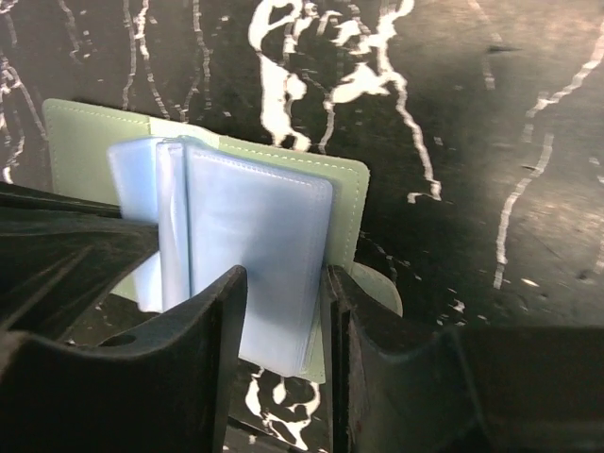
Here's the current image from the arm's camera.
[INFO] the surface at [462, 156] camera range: 5 inches
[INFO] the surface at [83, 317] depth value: 6 inches
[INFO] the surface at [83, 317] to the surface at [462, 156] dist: 6 inches
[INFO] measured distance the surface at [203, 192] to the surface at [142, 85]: 2 inches
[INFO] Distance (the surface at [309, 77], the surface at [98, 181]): 5 inches
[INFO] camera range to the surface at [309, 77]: 5 inches
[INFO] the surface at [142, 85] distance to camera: 6 inches
